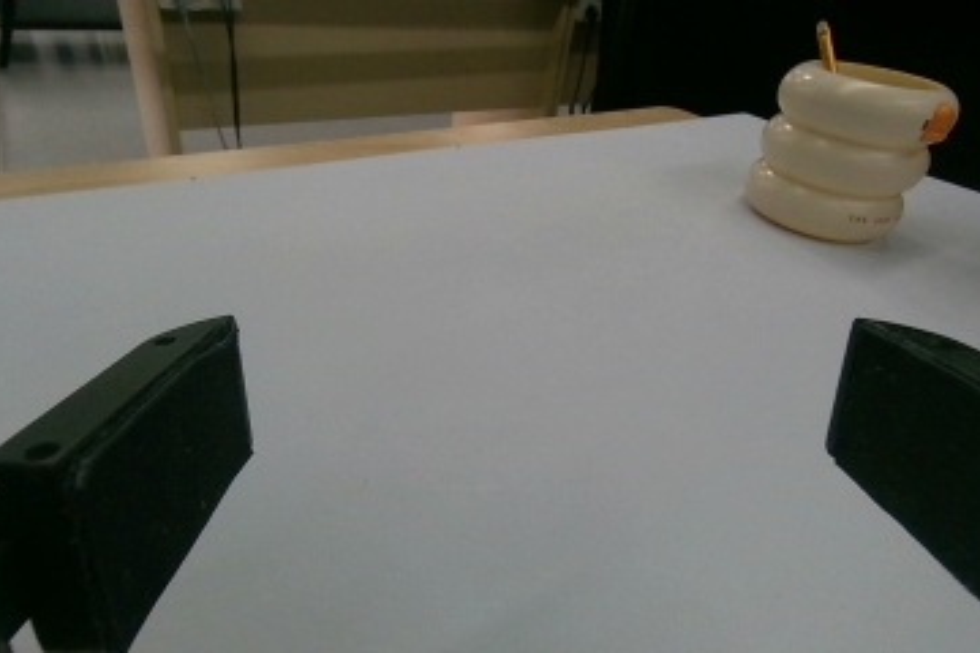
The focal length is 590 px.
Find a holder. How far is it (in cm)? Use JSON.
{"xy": [850, 148], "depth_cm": 36.5}
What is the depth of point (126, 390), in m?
0.068
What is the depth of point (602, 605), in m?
0.166
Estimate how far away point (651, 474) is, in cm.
20.9
